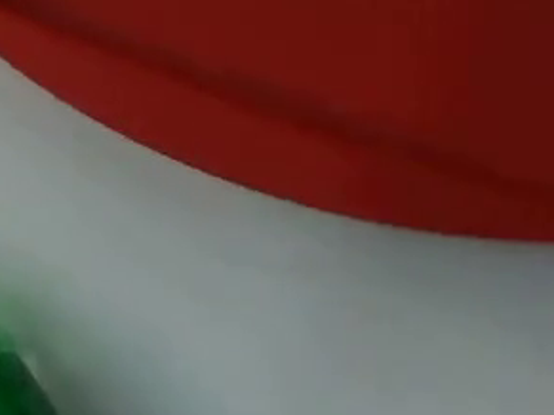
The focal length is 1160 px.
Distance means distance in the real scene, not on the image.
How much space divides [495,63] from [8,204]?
16.2cm

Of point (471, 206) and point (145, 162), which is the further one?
point (145, 162)

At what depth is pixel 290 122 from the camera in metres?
0.364

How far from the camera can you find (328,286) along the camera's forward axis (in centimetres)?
36.0

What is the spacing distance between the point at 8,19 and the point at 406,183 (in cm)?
13.9

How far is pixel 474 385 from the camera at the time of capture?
1.140 ft

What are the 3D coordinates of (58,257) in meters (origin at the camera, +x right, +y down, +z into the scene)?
(-0.071, 0.016, 0.375)

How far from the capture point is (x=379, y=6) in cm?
37.4

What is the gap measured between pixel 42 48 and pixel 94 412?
0.117m

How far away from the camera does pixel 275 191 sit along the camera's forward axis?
34.7 centimetres

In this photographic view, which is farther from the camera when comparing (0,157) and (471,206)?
(0,157)

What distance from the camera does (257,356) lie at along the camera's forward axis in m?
0.358

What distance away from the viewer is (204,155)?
14.02 inches

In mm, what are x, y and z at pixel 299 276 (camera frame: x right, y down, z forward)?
(7, 22, 362)

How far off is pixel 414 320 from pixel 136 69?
0.119 m

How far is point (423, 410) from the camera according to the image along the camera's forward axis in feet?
1.141
